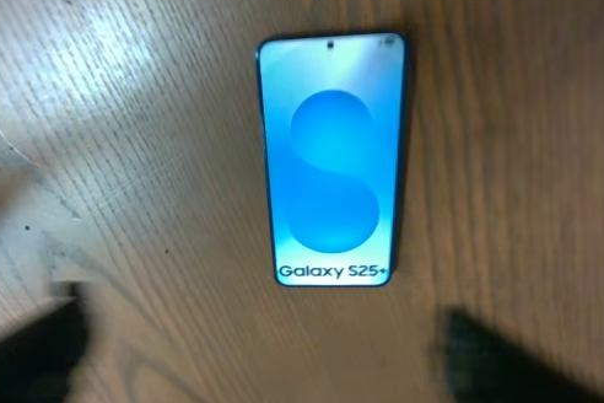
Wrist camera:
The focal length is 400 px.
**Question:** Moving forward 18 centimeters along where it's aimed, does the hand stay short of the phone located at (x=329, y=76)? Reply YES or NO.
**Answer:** NO

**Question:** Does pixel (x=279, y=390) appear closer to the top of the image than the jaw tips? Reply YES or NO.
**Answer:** NO.

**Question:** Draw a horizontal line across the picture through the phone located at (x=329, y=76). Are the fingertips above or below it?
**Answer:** In the picture, the fingertips are below the phone located at (x=329, y=76).

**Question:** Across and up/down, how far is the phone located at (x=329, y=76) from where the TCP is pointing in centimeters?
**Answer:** The move is 3.3 centimeters to the right and 3.1 centimeters up.

